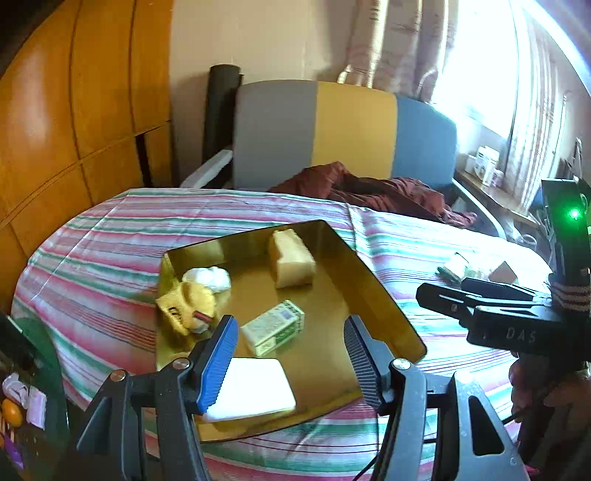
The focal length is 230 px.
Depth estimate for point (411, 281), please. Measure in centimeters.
approx. 36 cm
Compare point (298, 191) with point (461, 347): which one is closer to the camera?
point (461, 347)
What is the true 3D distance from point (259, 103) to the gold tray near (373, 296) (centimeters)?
approx. 100 cm
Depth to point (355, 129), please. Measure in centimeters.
approx. 88 cm
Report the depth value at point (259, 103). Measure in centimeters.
approx. 87 cm
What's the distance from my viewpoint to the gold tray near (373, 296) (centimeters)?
approx. 30 cm
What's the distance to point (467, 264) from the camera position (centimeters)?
approx. 38 cm
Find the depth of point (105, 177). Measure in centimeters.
approx. 70 cm
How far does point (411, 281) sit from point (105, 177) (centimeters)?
approx. 114 cm
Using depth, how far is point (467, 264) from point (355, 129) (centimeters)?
approx. 78 cm
